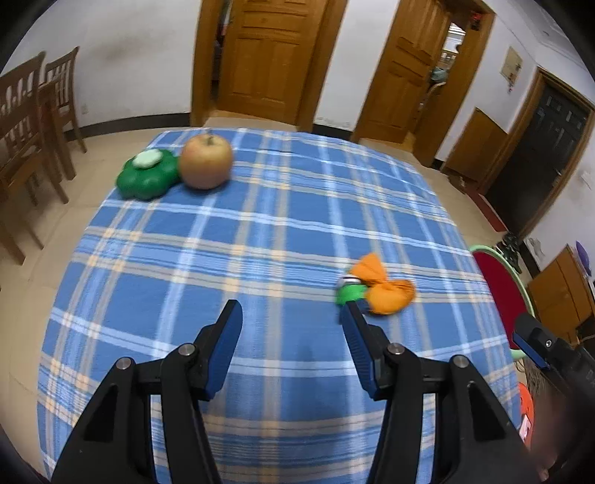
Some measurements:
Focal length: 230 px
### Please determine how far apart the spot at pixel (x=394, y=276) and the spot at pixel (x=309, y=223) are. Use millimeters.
113

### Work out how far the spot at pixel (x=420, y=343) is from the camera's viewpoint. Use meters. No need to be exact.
0.19

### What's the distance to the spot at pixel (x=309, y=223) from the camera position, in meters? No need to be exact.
0.26

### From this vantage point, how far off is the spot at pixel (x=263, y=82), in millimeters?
1589

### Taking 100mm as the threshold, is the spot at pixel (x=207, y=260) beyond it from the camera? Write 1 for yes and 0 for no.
1

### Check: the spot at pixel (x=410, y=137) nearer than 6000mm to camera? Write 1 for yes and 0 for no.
1

